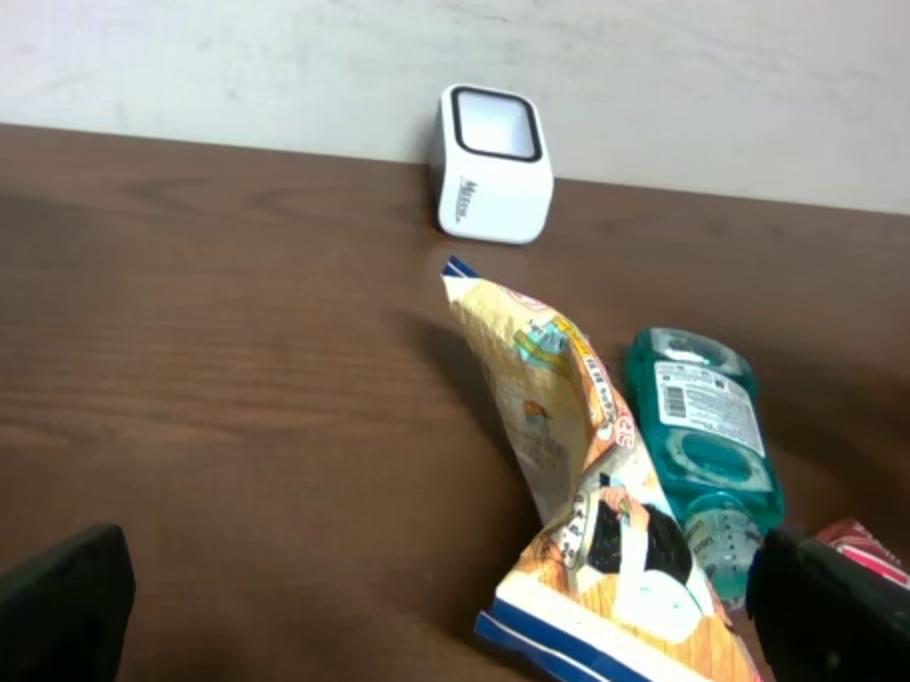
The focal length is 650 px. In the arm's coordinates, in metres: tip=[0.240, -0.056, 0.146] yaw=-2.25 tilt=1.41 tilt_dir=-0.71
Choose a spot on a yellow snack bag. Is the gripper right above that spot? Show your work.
Yellow snack bag: pixel (593, 495)
Spot straight below the gripper: below the image
Offset right in the image ≈ 0.075 m
Offset up in the image ≈ 0.094 m
Image right, in the arm's axes = (cos(yaw), sin(yaw)) = (cos(-2.25), sin(-2.25)) = (-0.628, -0.778)
Image up, in the arm's axes = (-sin(yaw), cos(yaw)) = (0.778, -0.628)
Move = offset right × image right + offset up × image up = 0.075 × (-0.628, -0.778) + 0.094 × (0.778, -0.628) = (0.026, -0.117) m
Target = tip + move = (0.240, -0.056) + (0.026, -0.117) = (0.266, -0.173) m
Length of the move = √(0.026² + (-0.117)²) = 0.120 m
Lined up (within 0.02 m)? 0.120 ≥ 0.02, so no
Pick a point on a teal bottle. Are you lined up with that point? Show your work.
Teal bottle: pixel (703, 443)
Spot straight below the gripper: below the image
Offset right in the image ≈ 0.164 m
Offset up in the image ≈ 0.176 m
Image right, in the arm's axes = (cos(yaw), sin(yaw)) = (cos(-2.25), sin(-2.25)) = (-0.628, -0.778)
Image up, in the arm's axes = (-sin(yaw), cos(yaw)) = (0.778, -0.628)
Move = offset right × image right + offset up × image up = 0.164 × (-0.628, -0.778) + 0.176 × (0.778, -0.628) = (0.034, -0.238) m
Target = tip + move = (0.240, -0.056) + (0.034, -0.238) = (0.274, -0.294) m
Length of the move = √(0.034² + (-0.238)²) = 0.240 m
Lined up (within 0.02 m)? 0.240 ≥ 0.02, so no
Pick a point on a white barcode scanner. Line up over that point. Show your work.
White barcode scanner: pixel (493, 163)
Spot straight below the gripper: below the image
Offset right in the image ≈ 0.063 m
Offset up in the image ≈ 0.422 m
Image right, in the arm's axes = (cos(yaw), sin(yaw)) = (cos(-2.25), sin(-2.25)) = (-0.628, -0.778)
Image up, in the arm's axes = (-sin(yaw), cos(yaw)) = (0.778, -0.628)
Move = offset right × image right + offset up × image up = 0.063 × (-0.628, -0.778) + 0.422 × (0.778, -0.628) = (0.289, -0.314) m
Target = tip + move = (0.240, -0.056) + (0.289, -0.314) = (0.529, -0.370) m
Length of the move = √(0.289² + (-0.314)²) = 0.427 m
Lined up before moving (within 0.02 m)? 0.427 ≥ 0.02, so no
